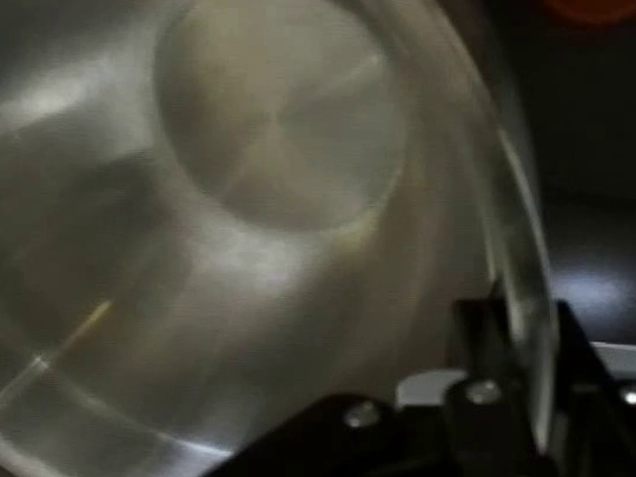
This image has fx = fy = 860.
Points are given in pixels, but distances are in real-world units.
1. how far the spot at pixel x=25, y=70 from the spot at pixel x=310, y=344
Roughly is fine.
~10 cm
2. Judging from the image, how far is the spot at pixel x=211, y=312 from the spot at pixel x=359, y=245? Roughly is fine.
~5 cm
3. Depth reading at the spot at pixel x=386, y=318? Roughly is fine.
~23 cm
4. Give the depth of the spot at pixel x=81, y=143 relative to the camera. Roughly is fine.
~24 cm
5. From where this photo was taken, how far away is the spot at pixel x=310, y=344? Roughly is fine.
~24 cm
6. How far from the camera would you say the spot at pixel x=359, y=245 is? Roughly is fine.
~24 cm
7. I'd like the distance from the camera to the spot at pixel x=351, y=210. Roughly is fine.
~24 cm
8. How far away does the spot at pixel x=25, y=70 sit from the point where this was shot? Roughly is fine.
~23 cm
